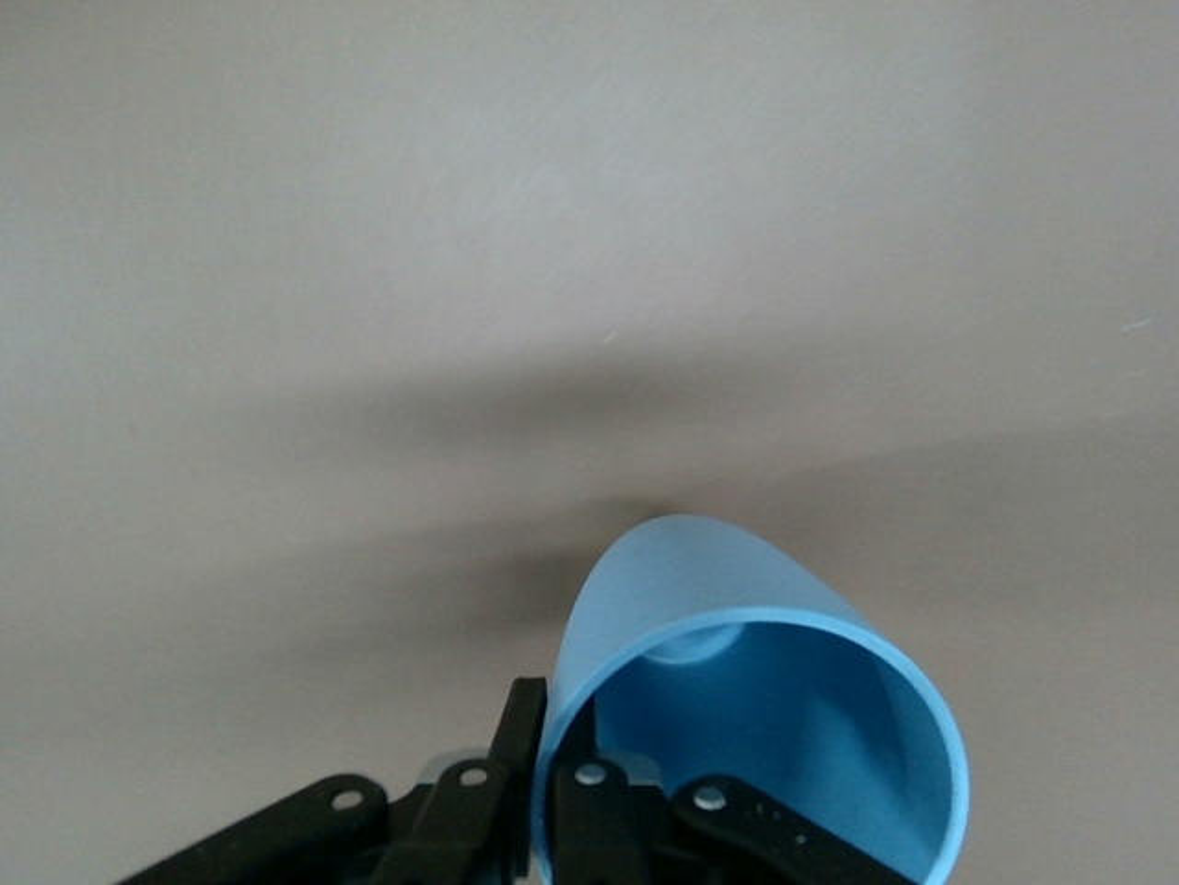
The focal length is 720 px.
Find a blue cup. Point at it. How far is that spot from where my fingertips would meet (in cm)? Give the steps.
Where the fingertips would meet: at (550, 720), depth ≈ 16.4 cm
Blue cup: at (719, 659), depth ≈ 23.7 cm
Forward = object depth − fingertip depth = 23.7 − 16.4 = 7.3 cm
Right of the fingertips ≈ 5.2 cm
Down from the fingertips ≈ 0.7 cm
Total distance = √(forward² + right² + down²) = √(7.3² + 5.2² + 0.7²) = 9.0 cm
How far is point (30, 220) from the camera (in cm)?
25.0
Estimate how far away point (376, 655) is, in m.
0.293
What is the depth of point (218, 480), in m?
0.274
